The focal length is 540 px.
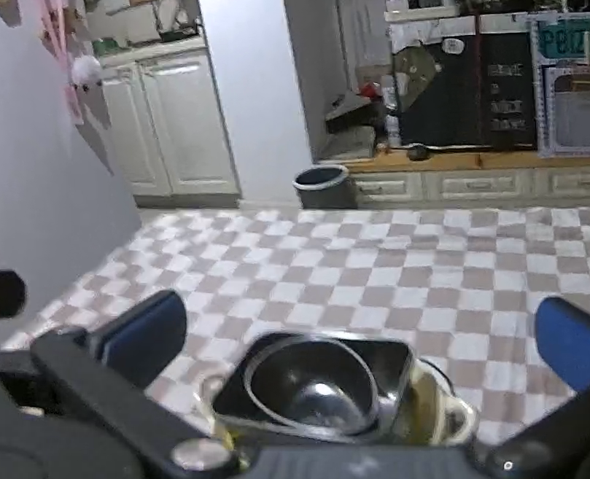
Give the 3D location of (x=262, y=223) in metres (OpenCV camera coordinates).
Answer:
(-0.054, -0.027, 0.915)

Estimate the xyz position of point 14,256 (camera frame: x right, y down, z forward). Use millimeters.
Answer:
(-690, 58, 1207)

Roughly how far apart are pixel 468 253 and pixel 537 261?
0.315ft

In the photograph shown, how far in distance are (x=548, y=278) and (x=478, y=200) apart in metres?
1.78

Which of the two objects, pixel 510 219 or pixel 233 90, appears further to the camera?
pixel 233 90

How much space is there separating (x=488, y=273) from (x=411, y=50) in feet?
5.83

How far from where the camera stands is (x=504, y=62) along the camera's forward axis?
2.01 m

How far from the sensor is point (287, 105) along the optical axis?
8.027 feet

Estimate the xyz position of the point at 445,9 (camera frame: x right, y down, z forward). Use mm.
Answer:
(612, -944, 2029)

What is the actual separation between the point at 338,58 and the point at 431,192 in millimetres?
869

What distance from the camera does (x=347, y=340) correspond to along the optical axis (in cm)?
41.4

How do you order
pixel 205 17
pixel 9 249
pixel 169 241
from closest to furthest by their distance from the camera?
pixel 169 241 → pixel 9 249 → pixel 205 17

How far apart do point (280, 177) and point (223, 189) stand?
1.236ft

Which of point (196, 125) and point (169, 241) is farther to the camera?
point (196, 125)

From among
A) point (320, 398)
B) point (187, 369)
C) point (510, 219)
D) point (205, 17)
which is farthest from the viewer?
point (205, 17)

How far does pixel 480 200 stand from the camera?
7.528 ft

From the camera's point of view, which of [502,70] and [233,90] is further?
[233,90]

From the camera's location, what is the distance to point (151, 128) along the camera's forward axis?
9.444 ft

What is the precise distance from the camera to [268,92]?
8.049 ft

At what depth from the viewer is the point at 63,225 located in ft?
4.41

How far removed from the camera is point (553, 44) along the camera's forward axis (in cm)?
184.6

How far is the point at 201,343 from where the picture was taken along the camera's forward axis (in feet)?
2.14

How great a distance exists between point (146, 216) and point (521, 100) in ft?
6.93
